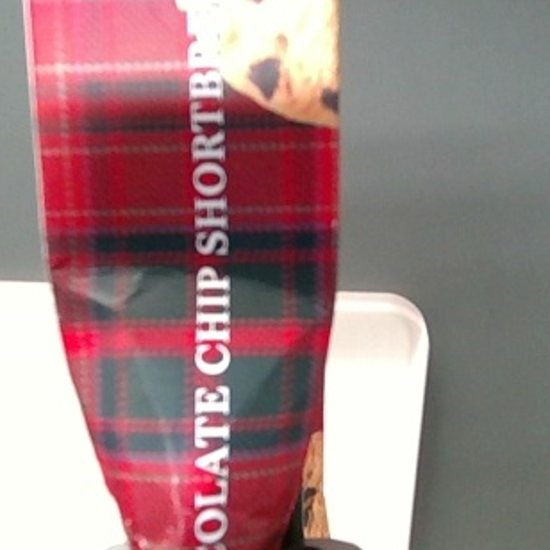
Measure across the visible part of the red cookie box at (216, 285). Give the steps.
True size ≈ 3.5 cm
Endpoints: (54, 292), (336, 280)
Size in the image = √((336 - 54)² + (292 - 280)²) = 282 px
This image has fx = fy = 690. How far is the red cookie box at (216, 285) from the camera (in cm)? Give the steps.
Depth = focal length × true size / size in the image = 690 × 3.5 / 282 = 8.6 cm
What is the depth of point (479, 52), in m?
0.478
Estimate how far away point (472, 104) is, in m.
0.487
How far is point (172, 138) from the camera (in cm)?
8.4
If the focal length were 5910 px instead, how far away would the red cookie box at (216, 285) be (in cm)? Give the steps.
Depth = focal length × true size / size in the image = 5910 × 3.5 / 282 = 73.4 cm
